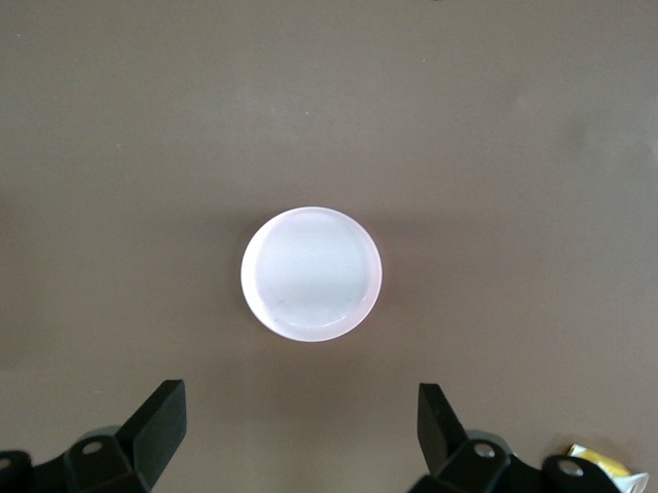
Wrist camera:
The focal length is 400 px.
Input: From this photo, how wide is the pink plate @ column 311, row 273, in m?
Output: 0.186 meters, roughly.
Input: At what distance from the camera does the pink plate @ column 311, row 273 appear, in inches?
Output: Around 21.2 inches.
